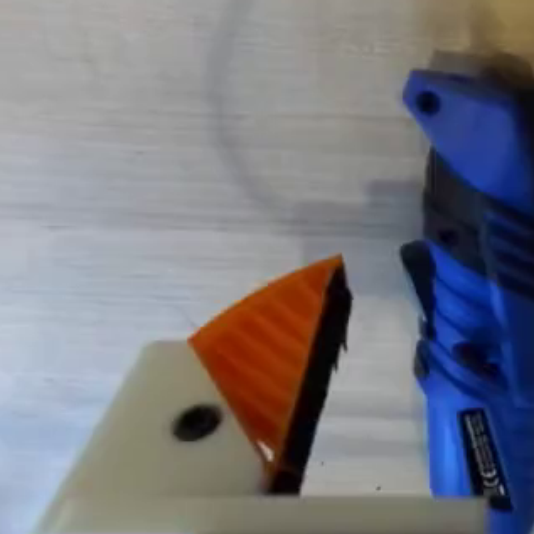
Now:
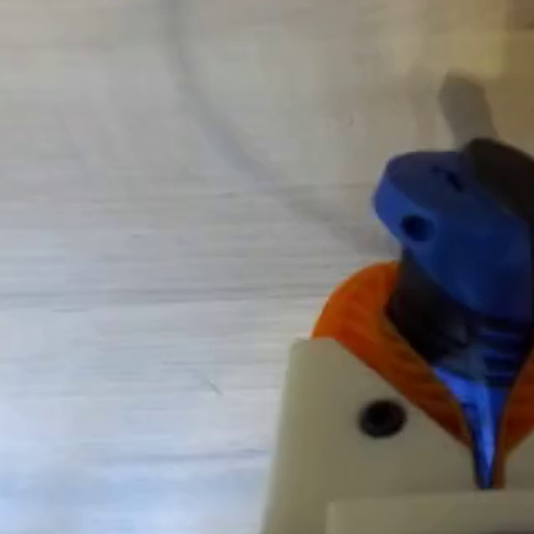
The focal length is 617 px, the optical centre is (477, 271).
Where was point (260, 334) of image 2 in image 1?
[252, 273]
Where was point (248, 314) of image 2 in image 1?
[243, 249]
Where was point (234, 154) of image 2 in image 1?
[250, 73]
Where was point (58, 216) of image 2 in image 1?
[62, 124]
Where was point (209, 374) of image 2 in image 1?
[195, 314]
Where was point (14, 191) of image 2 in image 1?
[22, 92]
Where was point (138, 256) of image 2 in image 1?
[139, 176]
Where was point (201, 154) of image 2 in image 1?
[216, 69]
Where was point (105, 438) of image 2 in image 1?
[78, 377]
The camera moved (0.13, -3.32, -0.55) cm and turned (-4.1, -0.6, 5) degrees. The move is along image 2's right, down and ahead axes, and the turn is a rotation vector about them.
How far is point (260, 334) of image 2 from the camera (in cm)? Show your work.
Match in image 1: (252, 273)
Lens distortion: small
With the camera's turn undone = (252, 273) rotated by (4.1, 0.6, -5) degrees = (258, 248)
Parallax in y = 248 - 334 = -86 px
Pixels from centre = 248 - 271 = -23 px
Depth = (focal length * move down - pixels from centre * move ahead) / parallax = (617 * (-3.32) - (-23) * (-0.55)) / (-86) = (-2048.44 - 12.65) / (-86) = -2061.09 / (-86) = 24.0 cm
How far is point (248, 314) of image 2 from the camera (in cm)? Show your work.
Match in image 1: (243, 249)
Lens distortion: small
With the camera's turn undone = (243, 249) rotated by (4.1, 0.6, -5) degrees = (247, 225)
Parallax in y = 225 - 314 = -89 px
Pixels from centre = 225 - 271 = -46 px
Depth = (focal length * move down - pixels from centre * move ahead) / parallax = (617 * (-3.32) - (-46) * (-0.55)) / (-89) = (-2048.44 - 25.3) / (-89) = -2073.74 / (-89) = 23.3 cm
